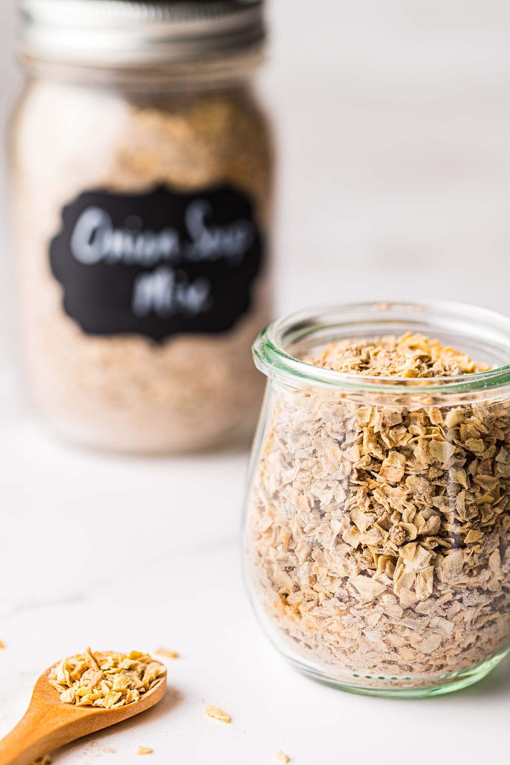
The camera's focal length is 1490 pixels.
[request] How far from the camera would you say the glass jar neck at (153,72) is, in inches? Roughly is fine. Format: JSON
[reply] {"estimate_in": 18}
[request] Which is farther out, the black label on jar at (157,261) or pixel (321,616)? Format: JSON
[reply] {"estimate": "black label on jar at (157,261)"}
[request] Is it more than 7.5 in from the camera to pixel (143,544)? Format: JSON
[reply] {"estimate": true}
[request] What's the camera depth reading for pixel (241,27), in inches? Roughly is fine. Format: JSON
[reply] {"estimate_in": 18}
[request] Let me know the depth of pixel (46,495). I need it in inches. Roughly is fine. Format: JSON
[reply] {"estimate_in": 18}
[request] I want to know how far the black label on jar at (157,261) is from the glass jar neck at (153,72). I need it in inches. Roughly is fine. Format: JSON
[reply] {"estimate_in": 2}
